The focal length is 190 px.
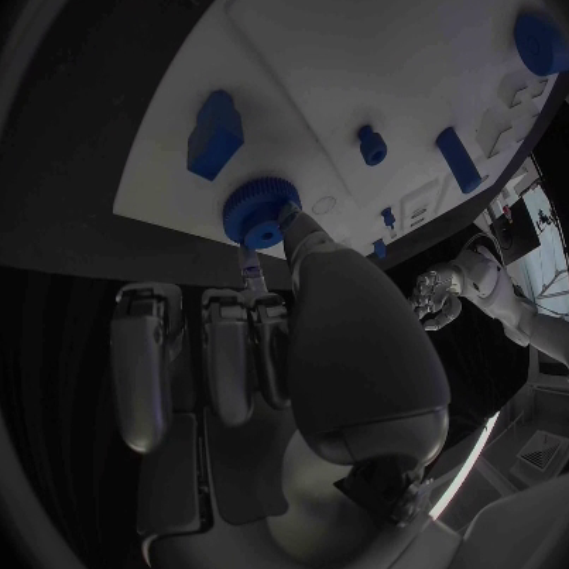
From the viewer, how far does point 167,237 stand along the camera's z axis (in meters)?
0.144

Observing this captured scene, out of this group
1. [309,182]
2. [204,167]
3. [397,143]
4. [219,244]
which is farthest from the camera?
[219,244]

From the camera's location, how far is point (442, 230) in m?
0.413

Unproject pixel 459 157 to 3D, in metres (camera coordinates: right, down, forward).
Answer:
(0.115, -0.066, 0.080)

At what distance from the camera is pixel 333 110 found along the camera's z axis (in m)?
0.070

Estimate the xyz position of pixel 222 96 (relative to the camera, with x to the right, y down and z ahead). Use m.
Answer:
(-0.027, -0.061, 0.061)

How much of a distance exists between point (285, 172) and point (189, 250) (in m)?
0.112

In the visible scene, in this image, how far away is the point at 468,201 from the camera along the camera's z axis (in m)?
0.261

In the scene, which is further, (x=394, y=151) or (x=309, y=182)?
(x=309, y=182)

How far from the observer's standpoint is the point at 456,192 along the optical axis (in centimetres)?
19.7

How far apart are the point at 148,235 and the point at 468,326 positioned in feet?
4.731

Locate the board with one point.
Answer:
(376, 31)

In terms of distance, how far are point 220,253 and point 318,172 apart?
12.0cm

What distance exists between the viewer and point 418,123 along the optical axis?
0.080 m

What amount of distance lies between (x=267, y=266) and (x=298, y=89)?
0.205 m

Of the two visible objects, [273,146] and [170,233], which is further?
[170,233]

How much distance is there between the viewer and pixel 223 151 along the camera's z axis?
62mm

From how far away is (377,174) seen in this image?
120 mm
